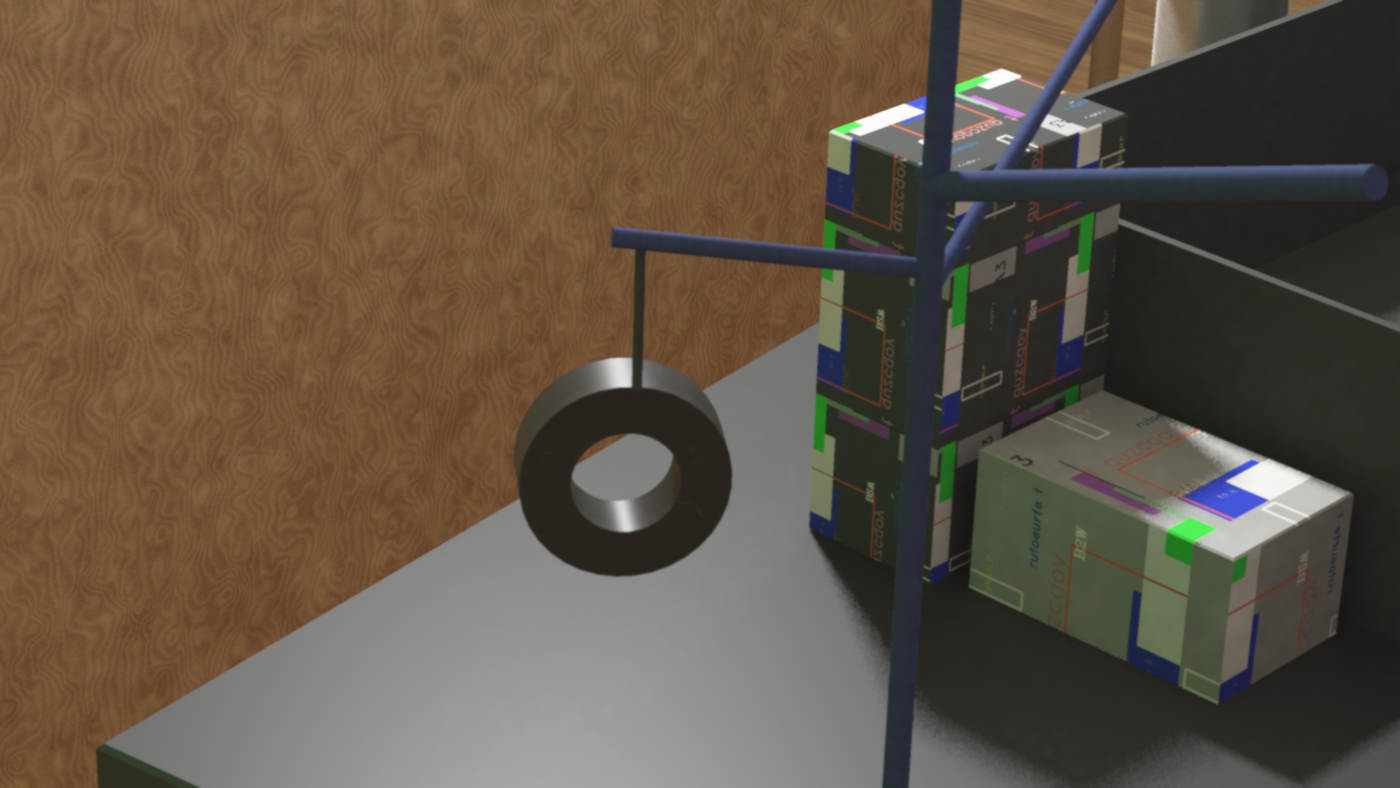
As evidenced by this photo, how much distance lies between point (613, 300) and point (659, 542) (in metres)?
0.797

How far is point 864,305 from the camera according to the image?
126.0cm

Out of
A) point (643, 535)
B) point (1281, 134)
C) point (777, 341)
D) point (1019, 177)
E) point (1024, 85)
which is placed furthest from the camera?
point (777, 341)

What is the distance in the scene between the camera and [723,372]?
75.14 inches

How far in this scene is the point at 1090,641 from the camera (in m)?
1.245

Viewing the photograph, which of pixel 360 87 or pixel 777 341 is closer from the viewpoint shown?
pixel 360 87

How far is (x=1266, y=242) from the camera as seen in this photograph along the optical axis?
60.88 inches

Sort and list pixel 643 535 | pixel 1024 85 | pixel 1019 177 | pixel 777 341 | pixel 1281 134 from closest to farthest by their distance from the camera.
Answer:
pixel 1019 177, pixel 643 535, pixel 1024 85, pixel 1281 134, pixel 777 341

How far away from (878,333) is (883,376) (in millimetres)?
17

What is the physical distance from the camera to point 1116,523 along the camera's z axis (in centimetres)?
121.8

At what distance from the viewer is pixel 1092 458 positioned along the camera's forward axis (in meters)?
1.250

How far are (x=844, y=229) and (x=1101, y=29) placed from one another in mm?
2028

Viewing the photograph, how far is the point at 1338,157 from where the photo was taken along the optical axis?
1.566m

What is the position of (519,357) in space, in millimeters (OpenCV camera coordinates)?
(-91, -18, 1739)

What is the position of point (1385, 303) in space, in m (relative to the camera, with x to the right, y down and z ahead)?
(0.302, -0.040, 1.517)

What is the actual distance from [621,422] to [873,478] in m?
0.312

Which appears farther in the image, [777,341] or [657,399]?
[777,341]

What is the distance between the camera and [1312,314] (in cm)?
123.7

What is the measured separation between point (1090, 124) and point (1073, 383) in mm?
105

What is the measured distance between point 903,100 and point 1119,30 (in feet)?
4.241

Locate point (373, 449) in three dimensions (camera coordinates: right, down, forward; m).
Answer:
(-0.157, 0.027, 1.659)

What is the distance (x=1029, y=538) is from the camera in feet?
4.103
